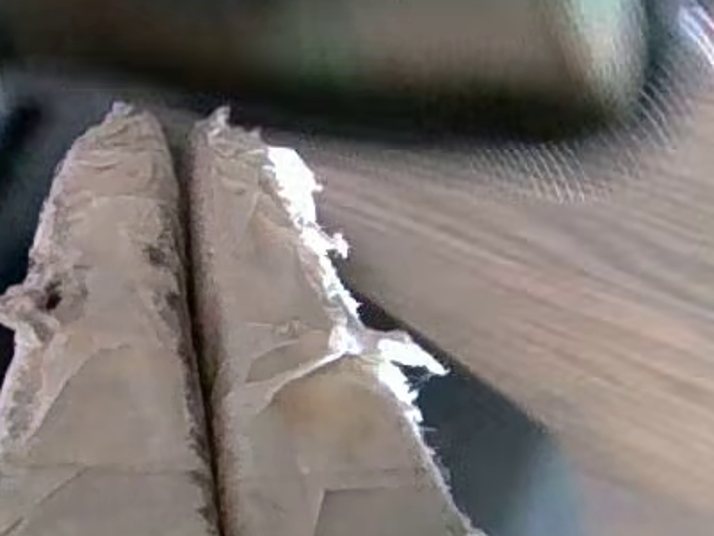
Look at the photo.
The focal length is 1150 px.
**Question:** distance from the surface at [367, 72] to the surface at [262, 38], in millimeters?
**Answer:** 21 millimeters

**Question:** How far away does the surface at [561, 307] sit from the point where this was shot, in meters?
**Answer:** 0.507 meters

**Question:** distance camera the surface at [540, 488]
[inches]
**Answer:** 19.5 inches

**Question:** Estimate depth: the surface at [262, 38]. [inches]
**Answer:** 8.2 inches

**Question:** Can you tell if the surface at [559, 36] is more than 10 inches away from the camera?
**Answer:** no

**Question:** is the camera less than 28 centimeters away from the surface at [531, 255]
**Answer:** no

